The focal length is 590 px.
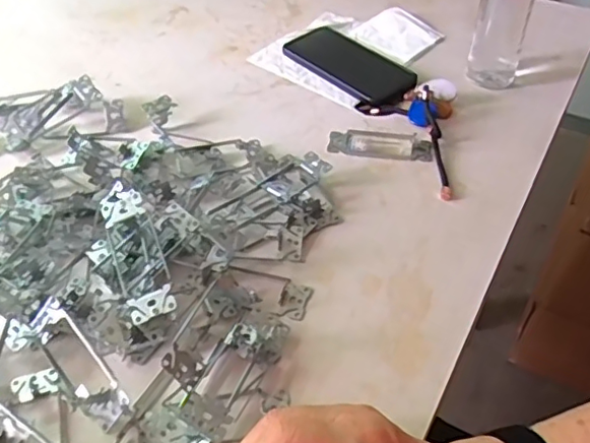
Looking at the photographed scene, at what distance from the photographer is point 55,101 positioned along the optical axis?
0.643 metres

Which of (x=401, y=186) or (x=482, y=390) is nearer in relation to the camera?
(x=401, y=186)

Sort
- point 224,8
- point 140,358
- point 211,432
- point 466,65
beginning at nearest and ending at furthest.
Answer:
point 211,432
point 140,358
point 466,65
point 224,8

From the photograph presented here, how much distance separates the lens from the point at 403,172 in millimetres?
589

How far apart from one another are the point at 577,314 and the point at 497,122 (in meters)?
0.561

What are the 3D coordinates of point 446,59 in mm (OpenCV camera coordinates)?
(183, -196, 706)

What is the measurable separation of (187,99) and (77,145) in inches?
5.20

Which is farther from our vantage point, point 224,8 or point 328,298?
point 224,8

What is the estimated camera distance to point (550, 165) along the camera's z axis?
1.906 meters

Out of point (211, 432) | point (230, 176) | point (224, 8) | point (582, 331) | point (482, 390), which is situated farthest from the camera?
point (482, 390)

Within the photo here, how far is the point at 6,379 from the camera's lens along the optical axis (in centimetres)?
43.5

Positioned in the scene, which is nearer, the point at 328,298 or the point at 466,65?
the point at 328,298

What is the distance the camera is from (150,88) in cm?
68.0

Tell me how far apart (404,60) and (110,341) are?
1.629ft

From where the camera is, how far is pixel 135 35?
0.768 meters

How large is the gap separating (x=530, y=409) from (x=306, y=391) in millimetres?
930

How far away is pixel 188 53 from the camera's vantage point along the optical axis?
738 millimetres

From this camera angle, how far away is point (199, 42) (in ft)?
2.477

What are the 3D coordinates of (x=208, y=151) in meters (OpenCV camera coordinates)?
(-0.087, -0.070, 0.592)

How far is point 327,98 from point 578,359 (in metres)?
0.786

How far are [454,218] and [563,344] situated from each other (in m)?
0.715

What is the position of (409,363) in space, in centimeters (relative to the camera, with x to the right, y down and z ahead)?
(8.6, 10.6, 43.8)

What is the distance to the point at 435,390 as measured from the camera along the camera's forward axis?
42.5 cm
